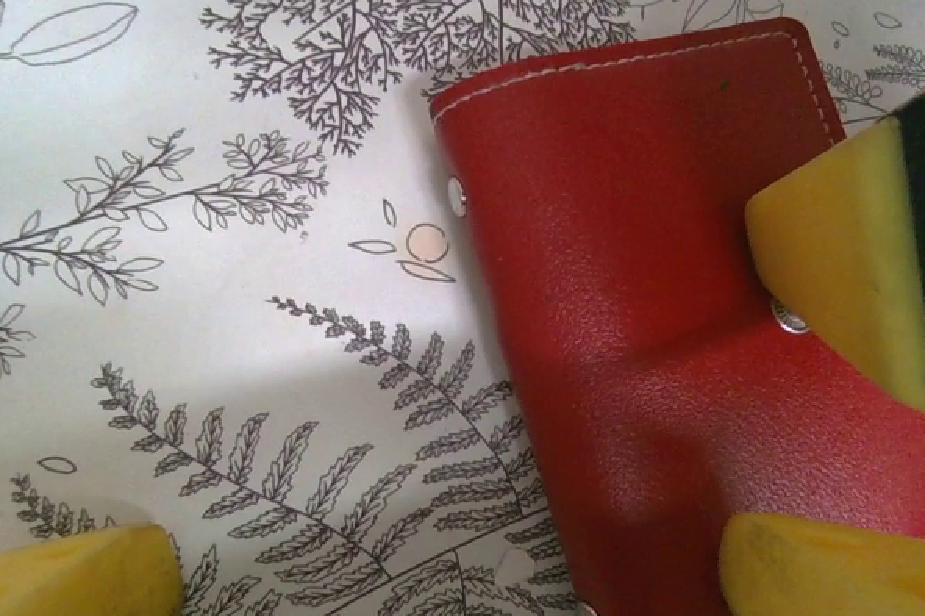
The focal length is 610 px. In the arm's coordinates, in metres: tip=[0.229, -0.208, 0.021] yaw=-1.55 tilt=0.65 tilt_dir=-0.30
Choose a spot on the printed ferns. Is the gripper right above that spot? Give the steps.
Printed ferns: pixel (261, 472)
Where the gripper would land: (450, 527)
Error right in the image ≈ -0.031 m
Error up in the image ≈ 0.011 m
Image right, in the arm's axes = (cos(yaw), sin(yaw)) = (cos(-1.55), sin(-1.55)) = (0.021, -1.000)
Image up, in the arm's axes = (-sin(yaw), cos(yaw)) = (1.000, 0.021)
Move = error right * image right + error up * image up = -0.031 * (0.021, -1.000) + 0.011 * (1.000, 0.021) = (0.010, 0.031) m
Target = tip + move = (0.229, -0.208) + (0.010, 0.031) = (0.239, -0.177) m
Length of the move = sqrt(0.010^2 + 0.031^2) = 0.033 m
Lined up (within 0.02 m)? 0.033 >= 0.02, so no
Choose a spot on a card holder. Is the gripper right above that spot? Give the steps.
Card holder: pixel (666, 332)
Where the gripper would land: (450, 527)
Error right in the image ≈ 0.031 m
Error up in the image ≈ 0.031 m
Image right, in the arm's axes = (cos(yaw), sin(yaw)) = (cos(-1.55), sin(-1.55)) = (0.021, -1.000)
Image up, in the arm's axes = (-sin(yaw), cos(yaw)) = (1.000, 0.021)
Move = error right * image right + error up * image up = 0.031 * (0.021, -1.000) + 0.031 * (1.000, 0.021) = (0.032, -0.030) m
Target = tip + move = (0.229, -0.208) + (0.032, -0.030) = (0.261, -0.238) m
Length of the move = sqrt(0.032^2 + (-0.030)^2) = 0.044 m
Lined up (within 0.02 m)? 0.044 >= 0.02, so no
